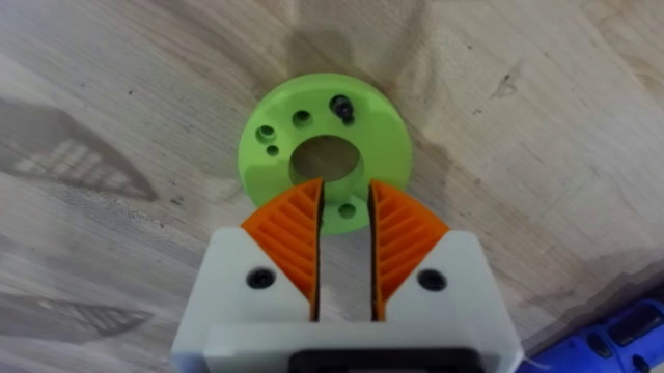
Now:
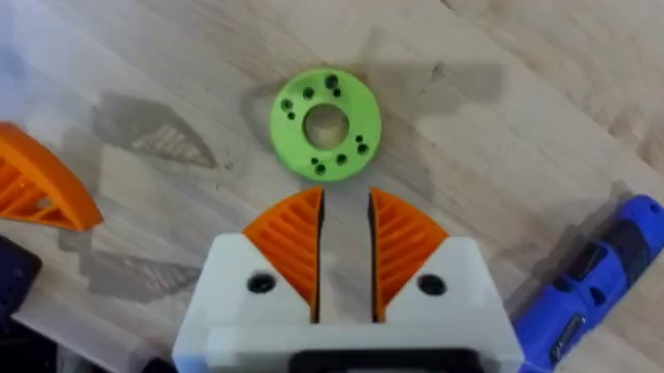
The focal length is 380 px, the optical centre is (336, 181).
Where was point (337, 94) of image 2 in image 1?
[349, 122]
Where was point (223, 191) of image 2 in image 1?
[171, 229]
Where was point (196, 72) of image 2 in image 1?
[106, 60]
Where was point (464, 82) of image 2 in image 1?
[543, 99]
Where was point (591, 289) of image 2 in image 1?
[633, 356]
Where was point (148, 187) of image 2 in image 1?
[56, 222]
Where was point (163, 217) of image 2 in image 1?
[86, 257]
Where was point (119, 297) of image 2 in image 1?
[43, 339]
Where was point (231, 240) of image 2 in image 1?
moved
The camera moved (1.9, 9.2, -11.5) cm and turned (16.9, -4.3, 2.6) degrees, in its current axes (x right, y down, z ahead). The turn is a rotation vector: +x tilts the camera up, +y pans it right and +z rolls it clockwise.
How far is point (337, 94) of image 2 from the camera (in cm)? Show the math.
In image 1: (349, 122)
Lens distortion: small
With the camera's turn undone = (349, 122) rotated by (-16.9, 4.3, -2.6) degrees = (378, 234)
Disparity in y = 234 − 94 = 140 px
Pixels from centre = 234 − 181 = 53 px
Depth = (focal length × move down − pixels from centre × move ahead) ÷ disparity = (380 × 9.2 − 53 × (-11.5)) ÷ 140 = (3496 − (-609.5)) ÷ 140 = 4105.5 ÷ 140 = 29.3 cm
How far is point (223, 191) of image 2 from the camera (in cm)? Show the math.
In image 1: (171, 229)
Lens distortion: small
With the camera's turn undone = (171, 229) rotated by (-16.9, 4.3, -2.6) degrees = (196, 355)
Disparity in y = 355 − 191 = 164 px
Pixels from centre = 355 − 181 = 174 px
Depth = (focal length × move down − pixels from centre × move ahead) ÷ disparity = (380 × 9.2 − 174 × (-11.5)) ÷ 164 = (3496 − (-2001)) ÷ 164 = 5497 ÷ 164 = 33.5 cm
